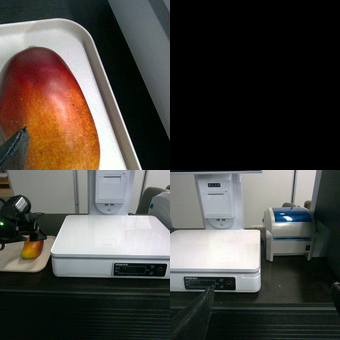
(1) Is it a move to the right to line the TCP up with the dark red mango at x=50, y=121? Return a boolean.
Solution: false
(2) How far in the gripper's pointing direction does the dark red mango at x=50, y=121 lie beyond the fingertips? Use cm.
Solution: 0.9 centimetres
